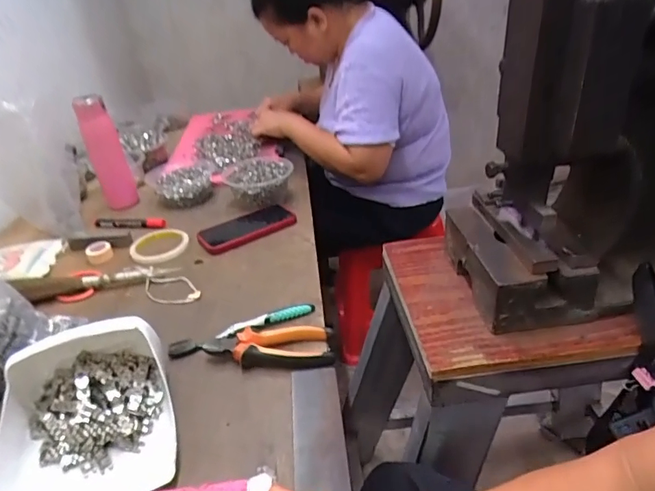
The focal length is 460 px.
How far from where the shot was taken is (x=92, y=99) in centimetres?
85.3

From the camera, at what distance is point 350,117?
1.03 m

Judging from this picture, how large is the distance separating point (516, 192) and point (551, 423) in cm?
84.2

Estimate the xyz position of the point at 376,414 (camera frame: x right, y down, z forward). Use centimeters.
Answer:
(10.7, 37.0, 101.2)

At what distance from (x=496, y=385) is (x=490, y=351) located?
4.4cm

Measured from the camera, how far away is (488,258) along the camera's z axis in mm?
594

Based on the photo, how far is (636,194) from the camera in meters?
0.55

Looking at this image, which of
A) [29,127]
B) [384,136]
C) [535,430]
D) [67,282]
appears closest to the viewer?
[67,282]

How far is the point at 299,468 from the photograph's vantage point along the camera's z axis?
16.32 inches

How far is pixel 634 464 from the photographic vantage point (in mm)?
337

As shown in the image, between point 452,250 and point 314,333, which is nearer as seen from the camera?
point 314,333

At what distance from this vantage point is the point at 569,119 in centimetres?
49.7

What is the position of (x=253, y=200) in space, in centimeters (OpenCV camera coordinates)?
(-13.9, -8.5, 87.1)

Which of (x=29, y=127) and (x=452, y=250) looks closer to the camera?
(x=452, y=250)

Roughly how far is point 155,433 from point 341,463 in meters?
0.18

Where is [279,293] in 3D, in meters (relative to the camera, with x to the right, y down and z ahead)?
(-0.070, 0.071, 0.680)

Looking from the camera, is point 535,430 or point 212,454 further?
point 535,430

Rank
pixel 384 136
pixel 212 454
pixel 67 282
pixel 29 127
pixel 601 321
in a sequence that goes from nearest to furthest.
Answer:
1. pixel 212 454
2. pixel 601 321
3. pixel 67 282
4. pixel 29 127
5. pixel 384 136

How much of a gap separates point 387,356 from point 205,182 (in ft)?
1.66

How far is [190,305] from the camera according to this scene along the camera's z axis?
66.0 cm

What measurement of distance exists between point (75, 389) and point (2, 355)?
0.349ft

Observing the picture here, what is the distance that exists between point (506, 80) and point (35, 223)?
0.85 meters

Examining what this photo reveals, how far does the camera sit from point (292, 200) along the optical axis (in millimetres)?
895
